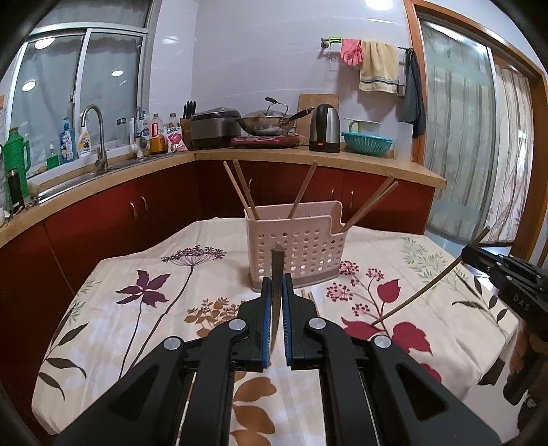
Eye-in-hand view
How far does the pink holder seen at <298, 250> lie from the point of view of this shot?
35.6 centimetres
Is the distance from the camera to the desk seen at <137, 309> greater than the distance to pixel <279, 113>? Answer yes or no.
no
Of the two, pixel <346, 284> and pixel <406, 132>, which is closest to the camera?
pixel <346, 284>
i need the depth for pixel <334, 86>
104.6 centimetres
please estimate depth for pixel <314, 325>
7.4 centimetres
